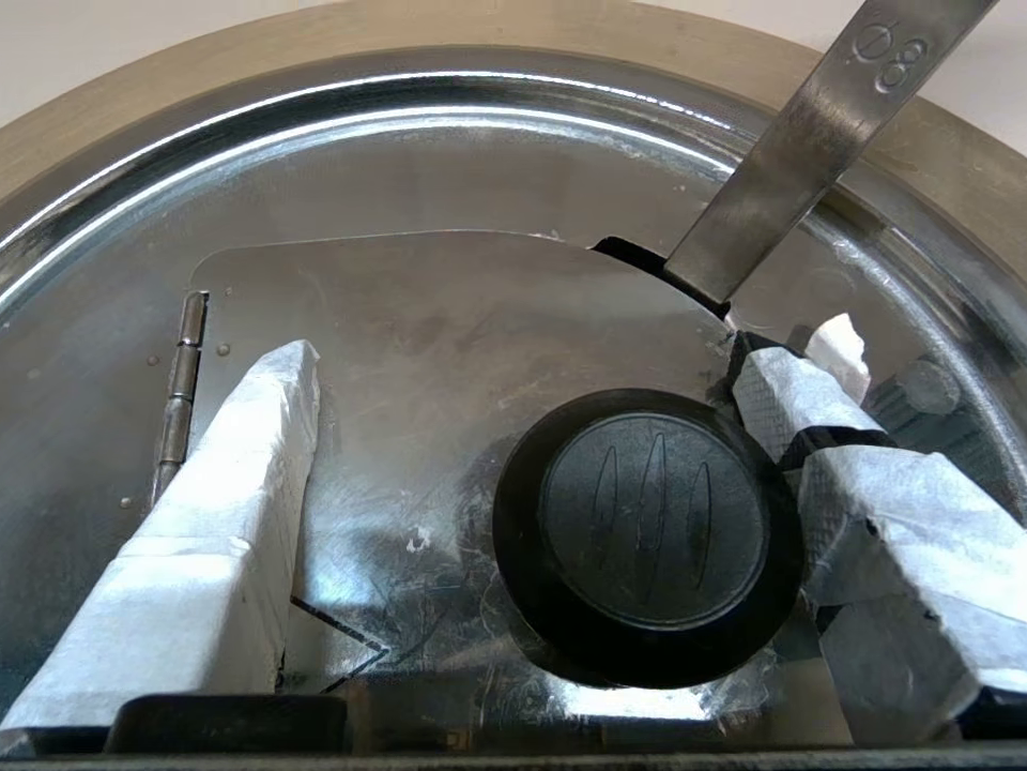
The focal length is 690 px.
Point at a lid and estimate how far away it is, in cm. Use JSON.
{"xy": [427, 300], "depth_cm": 12.9}
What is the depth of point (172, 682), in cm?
6.1
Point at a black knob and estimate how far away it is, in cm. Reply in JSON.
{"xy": [653, 535], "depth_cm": 9.0}
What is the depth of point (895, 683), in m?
0.071
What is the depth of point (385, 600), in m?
0.105
